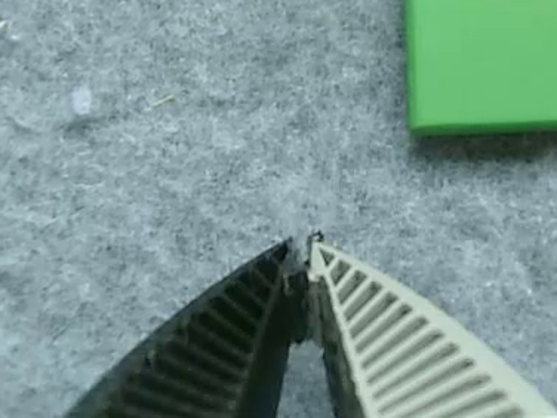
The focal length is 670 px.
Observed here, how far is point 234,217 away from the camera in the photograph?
13.8 cm

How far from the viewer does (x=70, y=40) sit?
14.3cm

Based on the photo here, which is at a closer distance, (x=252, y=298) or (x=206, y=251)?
(x=252, y=298)

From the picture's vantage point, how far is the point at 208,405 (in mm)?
92

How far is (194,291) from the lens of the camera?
14.0 cm

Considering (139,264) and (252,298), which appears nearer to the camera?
(252,298)

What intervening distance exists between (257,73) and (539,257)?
6.7 cm

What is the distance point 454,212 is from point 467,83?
26 millimetres

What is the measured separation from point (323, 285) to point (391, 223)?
0.080 feet

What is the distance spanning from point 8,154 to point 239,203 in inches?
1.96

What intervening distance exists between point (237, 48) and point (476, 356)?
79mm

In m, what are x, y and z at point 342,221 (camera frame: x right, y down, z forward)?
(0.013, 0.003, 0.134)

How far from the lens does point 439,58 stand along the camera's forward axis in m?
0.121

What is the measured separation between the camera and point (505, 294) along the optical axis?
0.129m

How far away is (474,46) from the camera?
0.120m

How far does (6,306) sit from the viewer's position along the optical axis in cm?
14.6

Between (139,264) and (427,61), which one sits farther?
(139,264)

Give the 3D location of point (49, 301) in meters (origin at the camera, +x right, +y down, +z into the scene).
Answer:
(-0.046, 0.019, 0.144)

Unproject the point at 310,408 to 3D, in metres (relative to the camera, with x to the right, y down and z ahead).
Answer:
(0.007, 0.039, 0.137)

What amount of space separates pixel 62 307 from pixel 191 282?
0.027 m

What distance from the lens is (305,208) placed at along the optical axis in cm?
13.5
